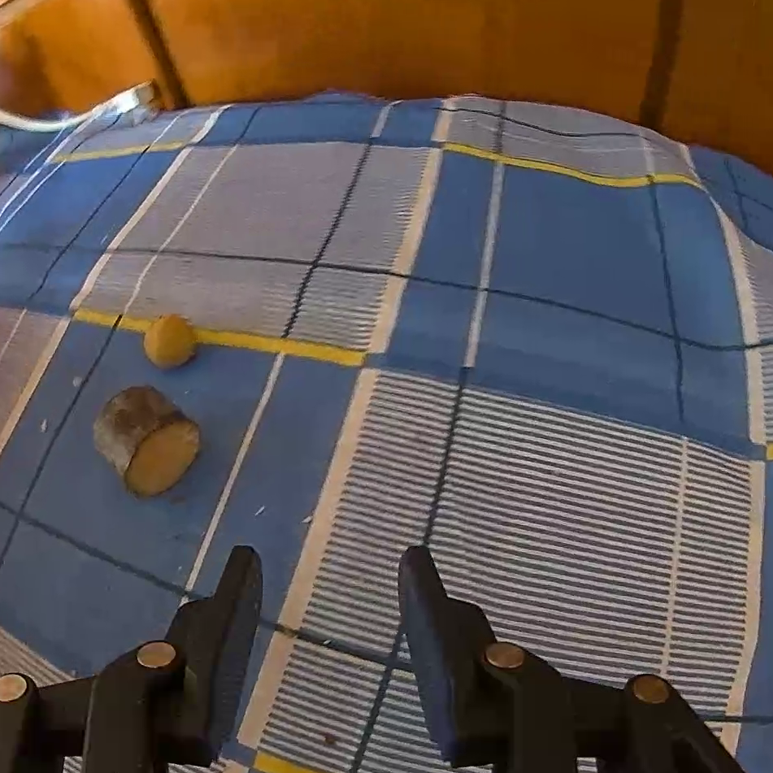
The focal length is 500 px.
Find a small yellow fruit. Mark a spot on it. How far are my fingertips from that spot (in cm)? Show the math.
Where the fingertips would meet: at (333, 564), depth ≈ 12.9 cm
Small yellow fruit: at (170, 340), depth ≈ 20.9 cm
Ahead = object depth - fingertip depth = 20.9 - 12.9 = 8.0 cm
Right of the fingertips ≈ -7.0 cm
Down from the fingertips ≈ -7.4 cm
Straight-line distance = sqrt(ahead^2 + right^2 + down^2) = sqrt(8.0^2 + (-7.0)^2 + (-7.4)^2) = 13.0 cm
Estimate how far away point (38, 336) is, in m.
0.247
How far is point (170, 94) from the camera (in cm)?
36.0
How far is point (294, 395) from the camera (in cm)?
20.3
